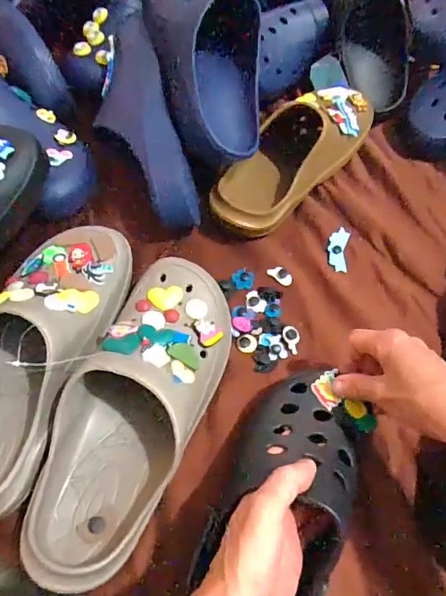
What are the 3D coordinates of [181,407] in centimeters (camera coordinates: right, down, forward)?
(-3.3, 8.8, 35.0)

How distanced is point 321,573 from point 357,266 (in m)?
0.331

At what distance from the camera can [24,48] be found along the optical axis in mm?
555

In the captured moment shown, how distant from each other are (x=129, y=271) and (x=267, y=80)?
35.8 centimetres

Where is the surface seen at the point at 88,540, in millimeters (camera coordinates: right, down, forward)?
(-108, 195, 350)

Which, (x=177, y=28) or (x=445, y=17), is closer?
(x=177, y=28)

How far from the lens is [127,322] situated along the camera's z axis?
1.297 feet

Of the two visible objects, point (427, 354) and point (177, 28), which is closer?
point (427, 354)

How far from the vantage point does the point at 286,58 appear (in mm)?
614

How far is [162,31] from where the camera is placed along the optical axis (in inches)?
19.92

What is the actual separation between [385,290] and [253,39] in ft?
1.073

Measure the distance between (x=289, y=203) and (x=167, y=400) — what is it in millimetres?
299

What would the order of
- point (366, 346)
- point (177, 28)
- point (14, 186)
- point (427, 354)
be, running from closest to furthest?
point (427, 354), point (366, 346), point (14, 186), point (177, 28)

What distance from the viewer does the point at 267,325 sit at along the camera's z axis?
47.5 centimetres

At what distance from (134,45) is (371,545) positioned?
59.0 cm

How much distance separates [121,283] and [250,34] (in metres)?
0.319

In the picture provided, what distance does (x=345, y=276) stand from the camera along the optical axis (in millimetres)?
519

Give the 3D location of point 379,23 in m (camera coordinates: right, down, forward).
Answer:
(0.224, -0.393, 0.622)

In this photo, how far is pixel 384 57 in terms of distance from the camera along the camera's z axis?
0.639 meters

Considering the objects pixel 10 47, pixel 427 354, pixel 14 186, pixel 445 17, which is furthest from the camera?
pixel 445 17

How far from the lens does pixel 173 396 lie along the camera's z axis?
0.345 metres

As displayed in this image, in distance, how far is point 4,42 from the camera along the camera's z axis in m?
0.561

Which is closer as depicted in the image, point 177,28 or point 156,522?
point 156,522
